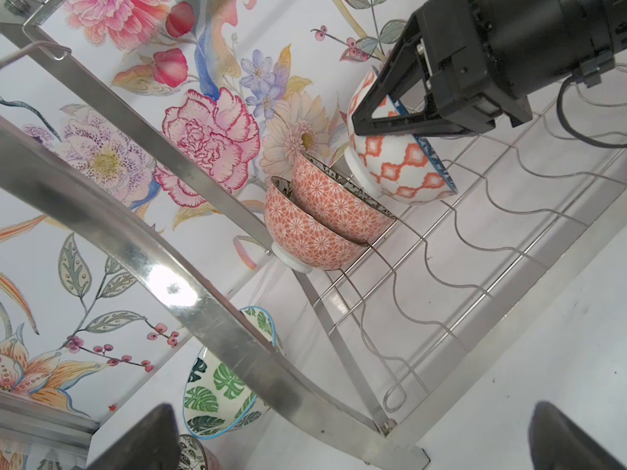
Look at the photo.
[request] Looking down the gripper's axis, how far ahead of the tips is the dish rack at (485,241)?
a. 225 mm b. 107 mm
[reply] a
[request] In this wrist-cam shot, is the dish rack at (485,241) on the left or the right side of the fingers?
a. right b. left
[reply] a
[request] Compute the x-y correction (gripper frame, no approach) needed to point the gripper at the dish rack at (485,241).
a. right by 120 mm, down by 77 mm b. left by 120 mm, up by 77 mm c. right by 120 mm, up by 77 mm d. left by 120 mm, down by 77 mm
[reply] a
